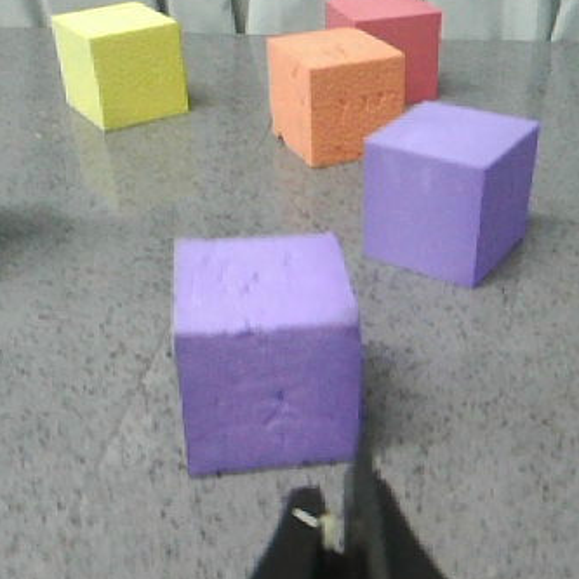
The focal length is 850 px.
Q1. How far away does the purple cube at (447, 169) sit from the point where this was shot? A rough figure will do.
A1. About 36cm

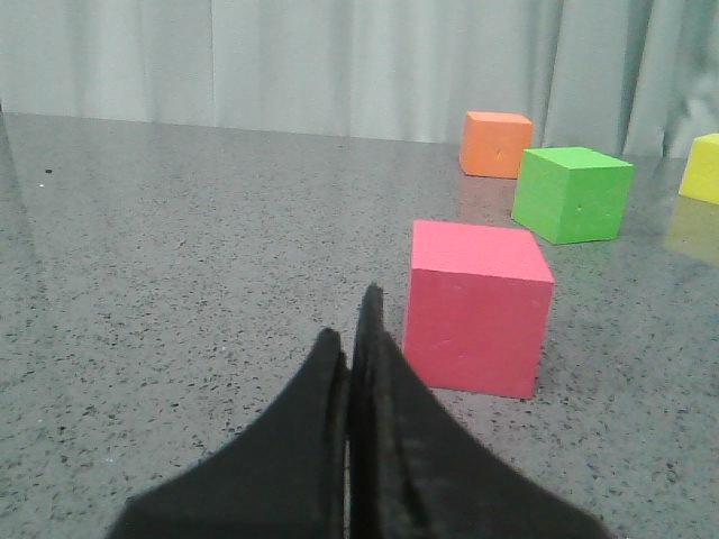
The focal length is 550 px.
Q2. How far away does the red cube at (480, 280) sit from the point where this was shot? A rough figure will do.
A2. About 23cm

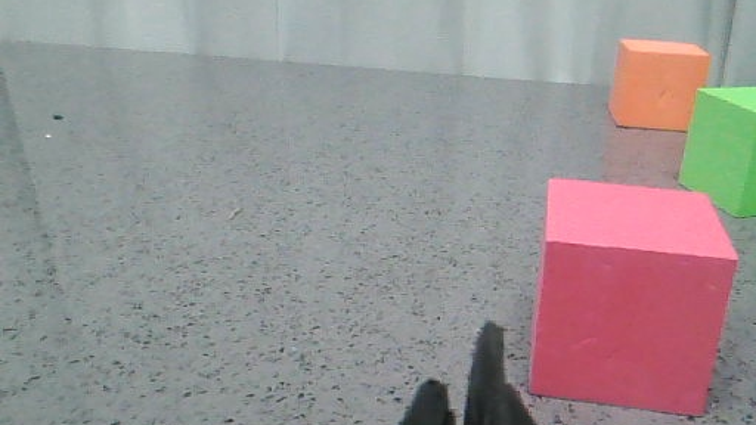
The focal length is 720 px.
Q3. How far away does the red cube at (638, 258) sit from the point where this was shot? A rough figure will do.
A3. About 23cm

